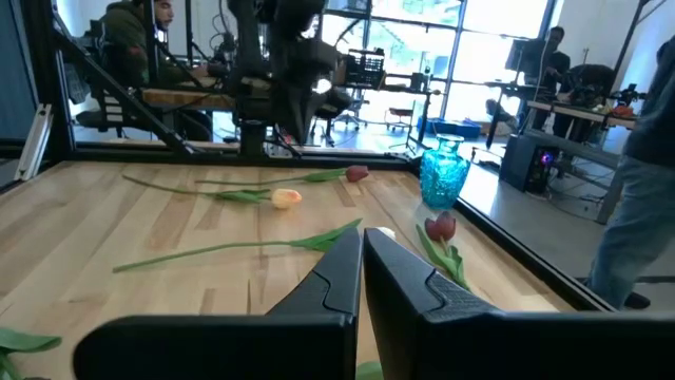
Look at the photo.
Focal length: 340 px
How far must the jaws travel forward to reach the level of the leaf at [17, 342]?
About 11.5 cm
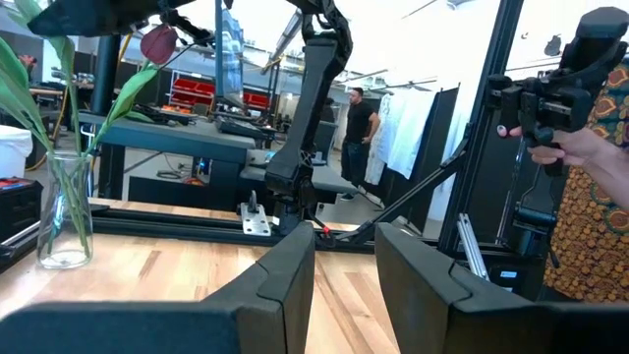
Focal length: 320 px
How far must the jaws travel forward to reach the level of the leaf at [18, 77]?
About 25.9 cm
